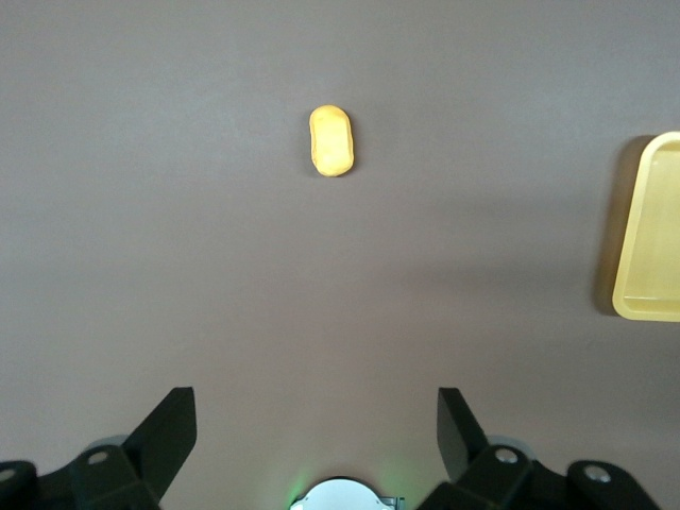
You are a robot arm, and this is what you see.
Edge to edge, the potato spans 2.2 inches.
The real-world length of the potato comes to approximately 3.5 inches.
